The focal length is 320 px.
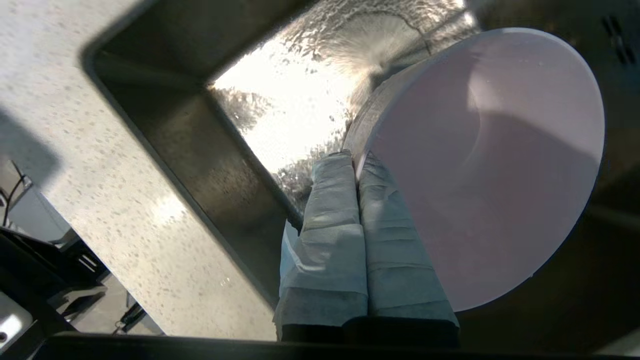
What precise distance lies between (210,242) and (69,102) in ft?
0.547

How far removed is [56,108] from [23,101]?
1.11 inches

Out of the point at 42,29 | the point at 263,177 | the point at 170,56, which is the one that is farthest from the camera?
the point at 263,177

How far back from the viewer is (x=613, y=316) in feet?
1.131

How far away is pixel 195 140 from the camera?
1.205ft

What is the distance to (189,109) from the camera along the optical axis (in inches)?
15.84

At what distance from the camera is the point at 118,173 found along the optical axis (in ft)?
0.902

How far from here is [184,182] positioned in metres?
0.296

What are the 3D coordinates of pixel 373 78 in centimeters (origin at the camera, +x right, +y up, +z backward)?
(7.7, 15.0, -47.3)

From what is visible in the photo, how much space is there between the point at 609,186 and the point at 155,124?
562 millimetres

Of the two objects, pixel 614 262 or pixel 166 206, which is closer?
pixel 166 206

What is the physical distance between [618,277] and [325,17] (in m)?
0.495

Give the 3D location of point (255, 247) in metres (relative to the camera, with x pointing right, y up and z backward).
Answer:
(-0.068, -0.070, -0.338)

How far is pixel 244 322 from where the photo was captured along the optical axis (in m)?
0.302

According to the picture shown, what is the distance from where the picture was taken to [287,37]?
0.458 m

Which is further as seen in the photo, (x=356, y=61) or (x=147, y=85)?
(x=356, y=61)

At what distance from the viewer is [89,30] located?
0.262 metres
